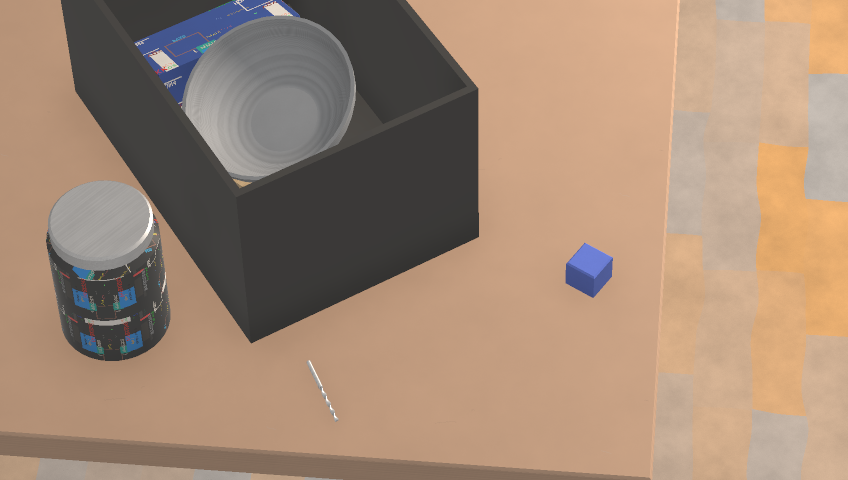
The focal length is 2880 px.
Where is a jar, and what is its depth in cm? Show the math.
Position in the image: (108, 270)
Opposite edges: (95, 181), (120, 360)
Size in the image = √((120 − 95)² + (360 − 181)²) = 181 px
Physical size ≈ 13.9 cm
Depth = focal length × physical size ÷ size in the image = 2880 × 13.9 ÷ 181 = 221.2 cm
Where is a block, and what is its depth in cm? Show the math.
Position in the image: (589, 270)
Opposite edges: (578, 289), (599, 250)
Size in the image = √((599 − 578)² + (289 − 250)²) = 44 px
Physical size ≈ 3.3 cm
Depth = focal length × physical size ÷ size in the image = 2880 × 3.3 ÷ 44 = 216.0 cm
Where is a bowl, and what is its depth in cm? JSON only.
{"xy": [271, 95], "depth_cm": 222.3}
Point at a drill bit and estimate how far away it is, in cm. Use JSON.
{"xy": [321, 388], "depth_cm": 213.3}
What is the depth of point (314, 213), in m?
2.095
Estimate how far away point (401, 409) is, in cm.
212.3
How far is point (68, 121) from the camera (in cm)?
231.0
